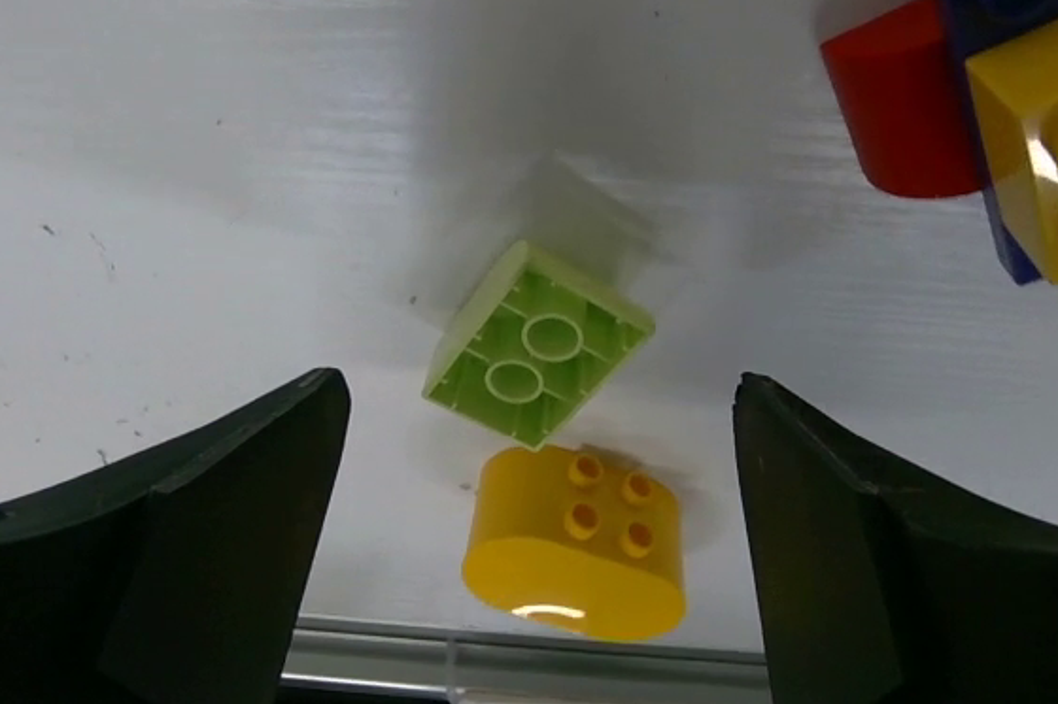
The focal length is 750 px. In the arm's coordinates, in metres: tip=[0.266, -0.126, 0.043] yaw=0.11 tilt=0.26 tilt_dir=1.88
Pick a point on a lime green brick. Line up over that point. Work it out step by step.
Lime green brick: at (543, 333)
Where the gripper would land: (532, 351)
Gap right in the image ~ 0.001 m
Gap up in the image ~ 0.003 m
Image right, in the arm's axes = (cos(yaw), sin(yaw)) = (cos(0.11), sin(0.11)) = (0.994, 0.110)
Image up, in the arm's axes = (-sin(yaw), cos(yaw)) = (-0.110, 0.994)
Move = gap right * image right + gap up * image up = 0.001 * (0.994, 0.110) + 0.003 * (-0.110, 0.994) = (0.001, 0.003) m
Target = tip + move = (0.266, -0.126) + (0.001, 0.003) = (0.267, -0.123) m
Length of the move = sqrt(0.001**2 + 0.003**2) = 0.003 m
Lined up before the move (within 0.02 m)? 0.003 < 0.02, so yes
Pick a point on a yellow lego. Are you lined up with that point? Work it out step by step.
Yellow lego: at (577, 550)
Where the gripper would land: (532, 351)
Gap right in the image ~ 0.011 m
Gap up in the image ~ -0.060 m
Image right, in the arm's axes = (cos(yaw), sin(yaw)) = (cos(0.11), sin(0.11)) = (0.994, 0.110)
Image up, in the arm's axes = (-sin(yaw), cos(yaw)) = (-0.110, 0.994)
Move = gap right * image right + gap up * image up = 0.011 * (0.994, 0.110) + (-0.060) * (-0.110, 0.994) = (0.018, -0.058) m
Target = tip + move = (0.266, -0.126) + (0.018, -0.058) = (0.284, -0.184) m
Length of the move = sqrt(0.018**2 + (-0.058)**2) = 0.061 m
Lined up (within 0.02 m)? 0.061 >= 0.02, so no
